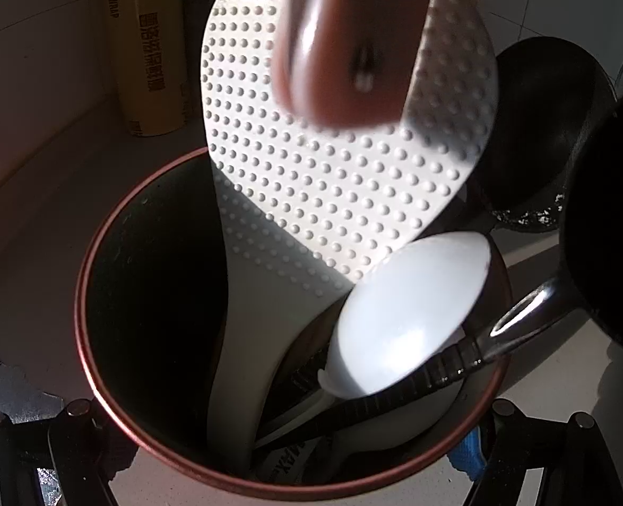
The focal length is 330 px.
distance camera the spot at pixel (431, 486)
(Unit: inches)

around 6.0 inches

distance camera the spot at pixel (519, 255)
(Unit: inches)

around 11.5 inches

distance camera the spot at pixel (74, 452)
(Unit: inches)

around 2.0 inches

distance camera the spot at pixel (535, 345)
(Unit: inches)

around 8.8 inches

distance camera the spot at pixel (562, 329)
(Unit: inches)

around 9.2 inches

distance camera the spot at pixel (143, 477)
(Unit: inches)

around 5.5 inches

